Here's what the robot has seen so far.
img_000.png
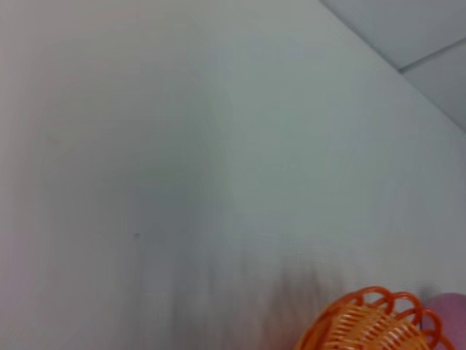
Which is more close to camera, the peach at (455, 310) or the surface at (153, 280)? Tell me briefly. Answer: The surface at (153, 280), it seems.
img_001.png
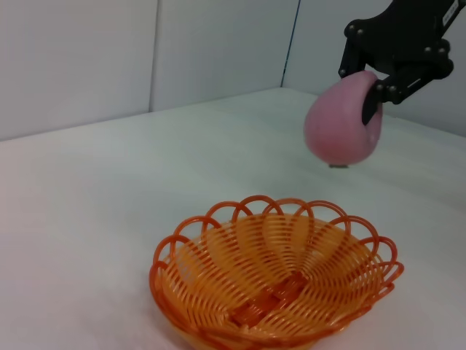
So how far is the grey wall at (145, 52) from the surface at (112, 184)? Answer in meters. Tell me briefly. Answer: I get 0.222 m.
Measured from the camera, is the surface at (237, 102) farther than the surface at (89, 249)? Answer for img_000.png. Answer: yep
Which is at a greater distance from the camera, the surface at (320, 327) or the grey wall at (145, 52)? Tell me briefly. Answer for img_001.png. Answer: That would be the grey wall at (145, 52).
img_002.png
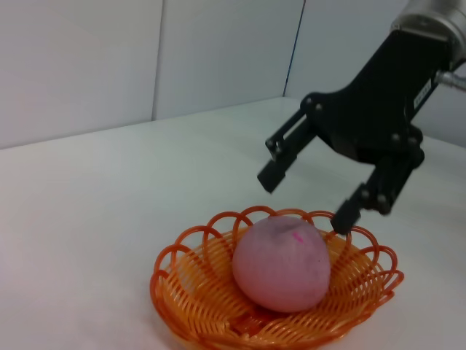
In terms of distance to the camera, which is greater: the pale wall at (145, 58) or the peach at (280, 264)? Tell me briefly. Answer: Looks like the pale wall.
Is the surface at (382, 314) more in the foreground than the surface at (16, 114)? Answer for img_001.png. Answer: yep
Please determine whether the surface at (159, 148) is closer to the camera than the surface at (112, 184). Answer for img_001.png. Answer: nope
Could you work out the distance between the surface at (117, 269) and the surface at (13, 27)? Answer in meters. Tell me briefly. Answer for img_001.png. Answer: About 0.263 m apart.
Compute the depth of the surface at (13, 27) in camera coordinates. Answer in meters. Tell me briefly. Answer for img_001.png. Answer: Estimated at 0.411 m.
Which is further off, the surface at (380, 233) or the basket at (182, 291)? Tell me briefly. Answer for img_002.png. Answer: The surface at (380, 233) lies farther out.
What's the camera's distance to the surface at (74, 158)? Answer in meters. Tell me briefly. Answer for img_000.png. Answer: Roughly 0.170 m from the viewpoint.
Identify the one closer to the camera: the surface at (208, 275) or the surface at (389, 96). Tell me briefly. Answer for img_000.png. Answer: the surface at (208, 275)
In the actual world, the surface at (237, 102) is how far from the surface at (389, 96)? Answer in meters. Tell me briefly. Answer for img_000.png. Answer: Straight line: 0.261 m.
